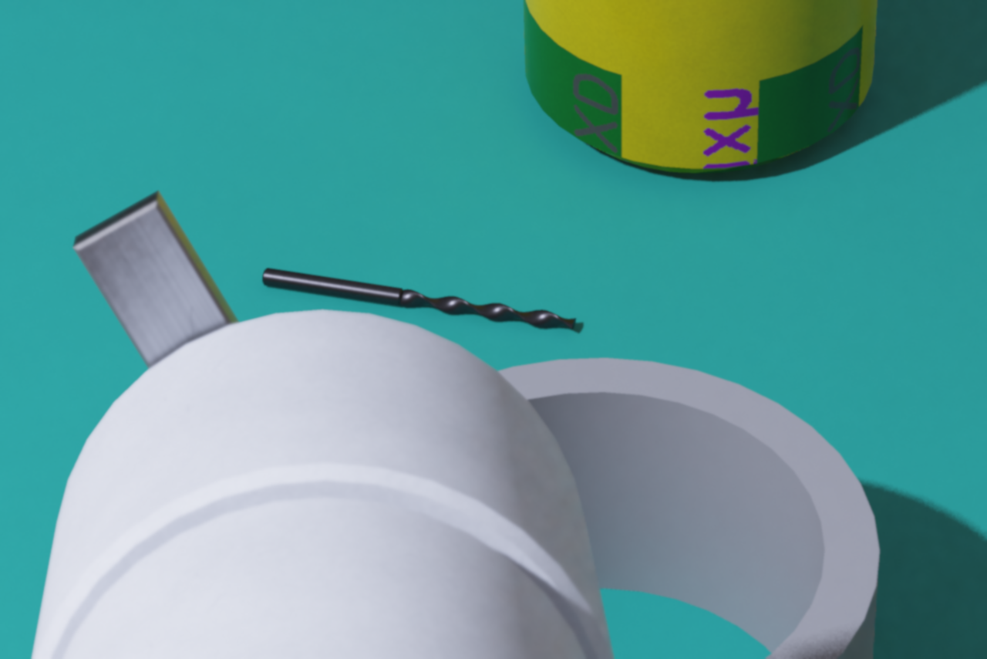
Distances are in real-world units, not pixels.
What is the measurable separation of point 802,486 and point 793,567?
0.070 ft

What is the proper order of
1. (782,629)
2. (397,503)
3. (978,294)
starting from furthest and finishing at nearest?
(978,294)
(782,629)
(397,503)

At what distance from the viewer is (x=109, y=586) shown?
0.403 meters

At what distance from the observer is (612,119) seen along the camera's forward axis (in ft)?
2.428

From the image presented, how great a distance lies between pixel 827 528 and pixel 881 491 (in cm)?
7.8

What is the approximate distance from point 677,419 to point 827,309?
98 millimetres

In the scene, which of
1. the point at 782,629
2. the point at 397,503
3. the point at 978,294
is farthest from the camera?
the point at 978,294

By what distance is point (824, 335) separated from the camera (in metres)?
0.710

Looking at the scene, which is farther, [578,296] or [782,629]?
[578,296]

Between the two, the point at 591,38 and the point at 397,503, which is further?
the point at 591,38

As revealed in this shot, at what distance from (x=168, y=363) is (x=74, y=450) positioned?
0.239 m

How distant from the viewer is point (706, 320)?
0.714 m

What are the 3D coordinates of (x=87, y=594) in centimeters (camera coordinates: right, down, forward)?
(-4.6, 3.0, 40.4)

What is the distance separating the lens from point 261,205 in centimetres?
74.6

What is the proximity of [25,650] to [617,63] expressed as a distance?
176 millimetres

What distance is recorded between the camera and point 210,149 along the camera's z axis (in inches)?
29.94

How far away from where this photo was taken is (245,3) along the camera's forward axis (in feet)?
2.626

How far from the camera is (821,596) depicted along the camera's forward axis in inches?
23.12

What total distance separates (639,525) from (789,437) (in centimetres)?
4.2

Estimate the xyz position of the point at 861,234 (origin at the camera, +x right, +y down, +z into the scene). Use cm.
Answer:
(7.5, -1.9, 73.4)

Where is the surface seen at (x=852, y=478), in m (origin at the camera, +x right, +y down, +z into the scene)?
(0.061, 0.025, 0.608)

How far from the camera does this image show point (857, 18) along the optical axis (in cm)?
73.8
